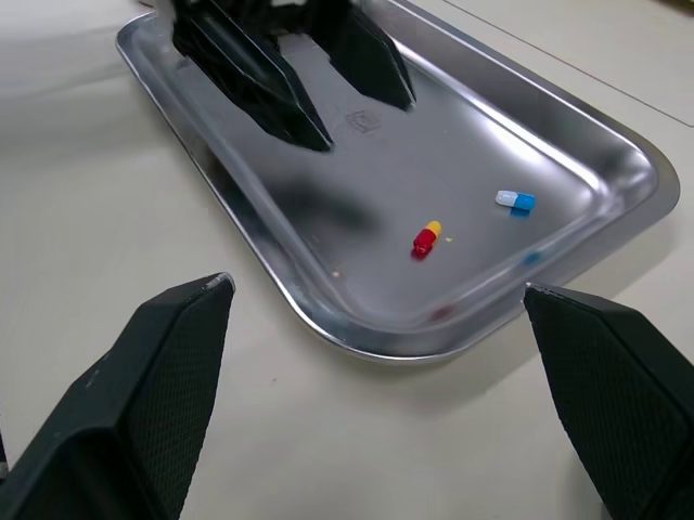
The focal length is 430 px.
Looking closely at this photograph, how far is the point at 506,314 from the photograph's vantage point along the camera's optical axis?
148 mm

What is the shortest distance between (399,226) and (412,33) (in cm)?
19.7

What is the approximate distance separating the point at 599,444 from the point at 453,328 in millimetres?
70

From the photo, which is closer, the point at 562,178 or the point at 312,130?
the point at 312,130

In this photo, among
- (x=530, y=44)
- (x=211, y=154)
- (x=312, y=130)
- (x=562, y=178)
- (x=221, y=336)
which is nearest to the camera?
(x=221, y=336)

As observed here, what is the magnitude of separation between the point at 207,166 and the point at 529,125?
0.197m

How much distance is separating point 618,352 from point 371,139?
0.204 m

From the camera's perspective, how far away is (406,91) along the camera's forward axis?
19.0 centimetres

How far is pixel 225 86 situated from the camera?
17.2 cm

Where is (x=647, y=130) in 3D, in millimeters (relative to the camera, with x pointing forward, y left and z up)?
(270, -199, 88)

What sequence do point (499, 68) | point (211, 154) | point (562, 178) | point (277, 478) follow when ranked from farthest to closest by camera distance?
point (499, 68)
point (562, 178)
point (211, 154)
point (277, 478)

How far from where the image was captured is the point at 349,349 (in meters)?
0.139

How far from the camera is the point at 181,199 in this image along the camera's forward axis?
0.208 m

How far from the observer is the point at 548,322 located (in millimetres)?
92

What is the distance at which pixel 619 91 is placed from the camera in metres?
0.301

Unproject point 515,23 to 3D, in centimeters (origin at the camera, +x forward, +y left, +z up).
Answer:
(36.6, -15.2, 21.4)

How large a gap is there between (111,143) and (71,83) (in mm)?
76

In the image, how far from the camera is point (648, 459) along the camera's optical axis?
62 mm

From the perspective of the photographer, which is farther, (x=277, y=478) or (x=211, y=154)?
(x=211, y=154)

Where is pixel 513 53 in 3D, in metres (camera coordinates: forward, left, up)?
(0.328, -0.134, 0.167)

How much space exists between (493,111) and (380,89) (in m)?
0.114

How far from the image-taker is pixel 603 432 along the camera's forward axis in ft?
0.237

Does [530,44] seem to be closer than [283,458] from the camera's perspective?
No
